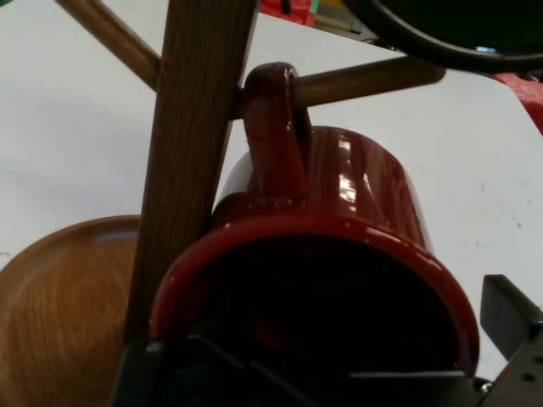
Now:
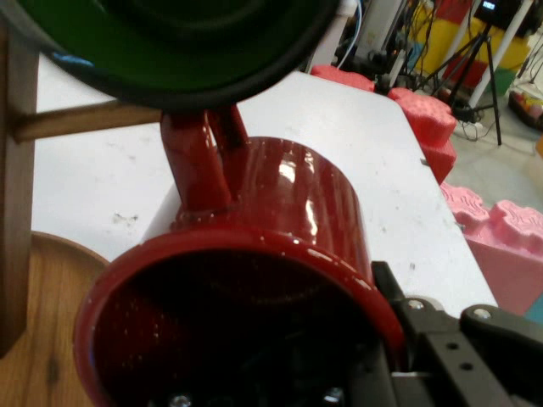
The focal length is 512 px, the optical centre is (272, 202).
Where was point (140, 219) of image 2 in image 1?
hidden
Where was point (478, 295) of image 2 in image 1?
out of view
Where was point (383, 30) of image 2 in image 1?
hidden
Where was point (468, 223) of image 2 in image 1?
out of view
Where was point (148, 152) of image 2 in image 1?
hidden
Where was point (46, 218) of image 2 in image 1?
hidden
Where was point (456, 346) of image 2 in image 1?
on the gripper
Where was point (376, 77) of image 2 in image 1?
hidden
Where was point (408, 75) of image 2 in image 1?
hidden
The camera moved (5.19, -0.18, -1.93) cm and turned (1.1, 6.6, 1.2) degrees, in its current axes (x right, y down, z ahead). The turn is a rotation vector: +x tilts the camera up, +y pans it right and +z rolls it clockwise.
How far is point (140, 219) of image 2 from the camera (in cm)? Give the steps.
Same point in image 1: hidden, so can't triangulate
Estimated depth: about 38.3 cm
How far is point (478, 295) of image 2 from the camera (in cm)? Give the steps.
Same point in image 1: out of view, so can't triangulate
Estimated depth: about 42.4 cm
